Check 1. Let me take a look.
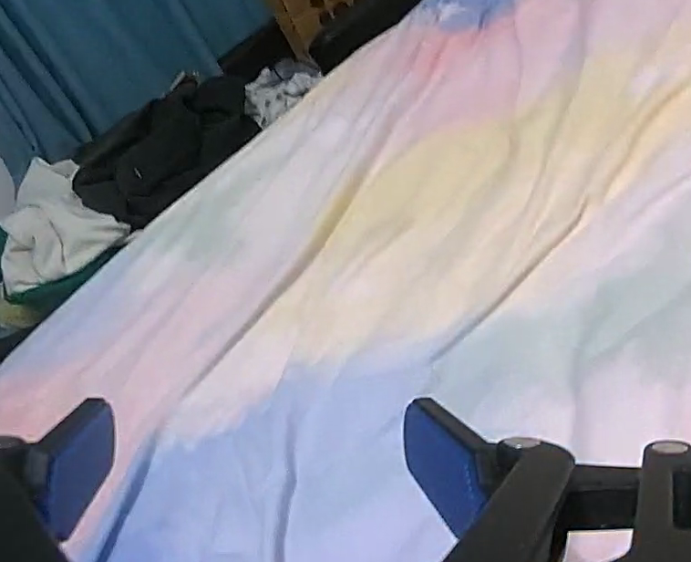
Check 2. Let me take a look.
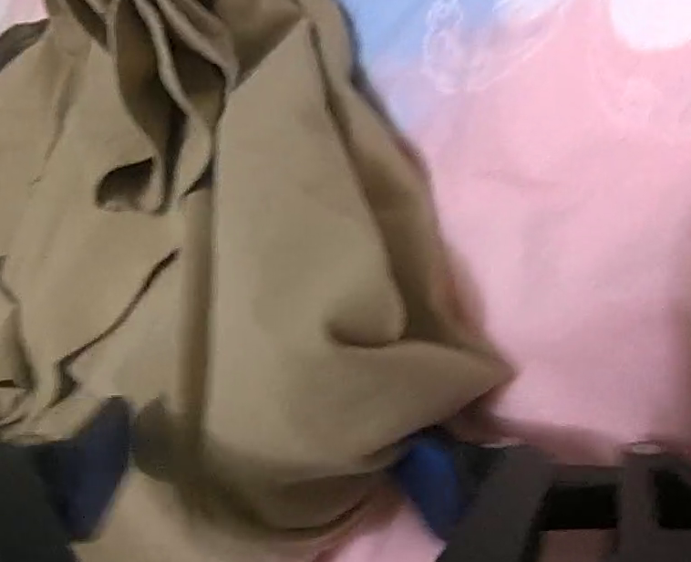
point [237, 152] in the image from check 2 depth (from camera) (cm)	16.3
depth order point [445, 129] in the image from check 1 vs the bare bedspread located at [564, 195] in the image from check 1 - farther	point [445, 129] in the image from check 1
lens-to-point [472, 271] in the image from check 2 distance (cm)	15.7
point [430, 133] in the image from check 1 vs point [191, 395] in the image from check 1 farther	point [430, 133] in the image from check 1
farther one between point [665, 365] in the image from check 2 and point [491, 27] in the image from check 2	point [491, 27] in the image from check 2
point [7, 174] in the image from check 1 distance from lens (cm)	172.3
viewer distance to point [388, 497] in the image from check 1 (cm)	29.3
